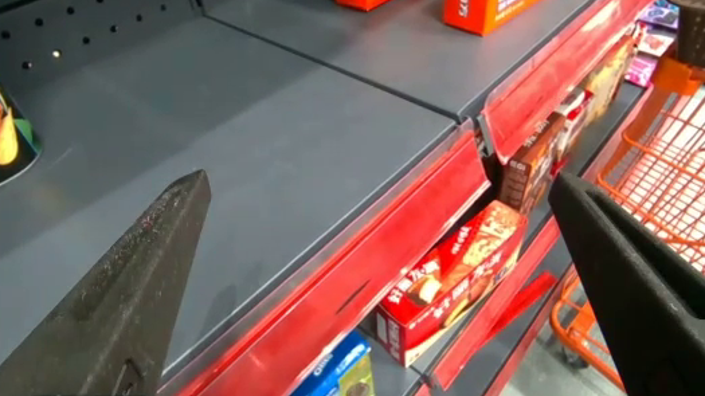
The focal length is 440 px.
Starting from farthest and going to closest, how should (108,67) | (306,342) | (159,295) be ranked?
(108,67) → (306,342) → (159,295)

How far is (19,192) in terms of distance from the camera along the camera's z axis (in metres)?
0.238

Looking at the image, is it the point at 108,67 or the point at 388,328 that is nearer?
the point at 108,67

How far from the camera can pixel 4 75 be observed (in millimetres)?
295

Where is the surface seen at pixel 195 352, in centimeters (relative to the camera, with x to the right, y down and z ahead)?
(-6.1, 6.0, 16.9)

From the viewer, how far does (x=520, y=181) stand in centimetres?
60.4

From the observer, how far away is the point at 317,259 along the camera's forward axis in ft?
0.646

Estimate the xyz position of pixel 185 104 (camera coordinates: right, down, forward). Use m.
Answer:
(-0.107, -0.061, 0.284)

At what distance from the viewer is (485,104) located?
0.824 feet

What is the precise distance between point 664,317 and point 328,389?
0.404 metres

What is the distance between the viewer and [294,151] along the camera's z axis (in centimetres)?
24.6

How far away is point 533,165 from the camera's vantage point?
58.8 centimetres

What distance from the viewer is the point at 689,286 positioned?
0.084 metres

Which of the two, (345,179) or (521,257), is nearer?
(345,179)

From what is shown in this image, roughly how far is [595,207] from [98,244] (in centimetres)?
20.9

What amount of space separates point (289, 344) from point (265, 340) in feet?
0.042

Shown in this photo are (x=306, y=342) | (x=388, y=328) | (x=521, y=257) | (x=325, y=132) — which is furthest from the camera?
(x=521, y=257)

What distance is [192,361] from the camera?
0.167 metres

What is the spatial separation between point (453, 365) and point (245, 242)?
485 mm

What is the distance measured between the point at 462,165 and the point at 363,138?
57 millimetres

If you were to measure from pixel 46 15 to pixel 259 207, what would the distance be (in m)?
0.222

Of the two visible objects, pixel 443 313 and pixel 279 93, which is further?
pixel 443 313

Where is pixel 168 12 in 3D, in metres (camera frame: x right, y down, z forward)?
(-0.149, -0.150, 0.357)
